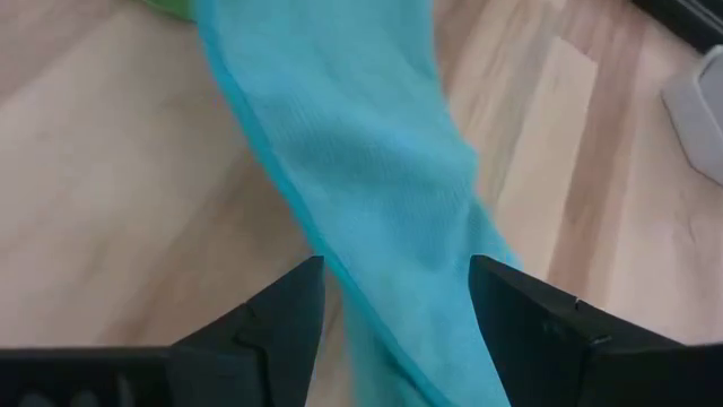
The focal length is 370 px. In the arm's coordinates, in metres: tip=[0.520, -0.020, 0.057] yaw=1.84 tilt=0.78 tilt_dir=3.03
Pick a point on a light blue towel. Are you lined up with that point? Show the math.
Light blue towel: at (324, 68)
Going straight down, the gripper lands at: (349, 287)
Error right in the image: about -0.015 m
Error up in the image: about 0.102 m
Image right, in the arm's axes = (cos(yaw), sin(yaw)) = (cos(1.84), sin(1.84)) = (-0.266, 0.964)
Image up, in the arm's axes = (-sin(yaw), cos(yaw)) = (-0.964, -0.266)
Move = error right * image right + error up * image up = -0.015 * (-0.266, 0.964) + 0.102 * (-0.964, -0.266) = (-0.094, -0.042) m
New position = tip + move = (0.520, -0.020) + (-0.094, -0.042) = (0.426, -0.062) m
Length of the move = sqrt((-0.094)^2 + (-0.042)^2) = 0.103 m
Lined up (within 0.02 m)? 0.103 >= 0.02, so no
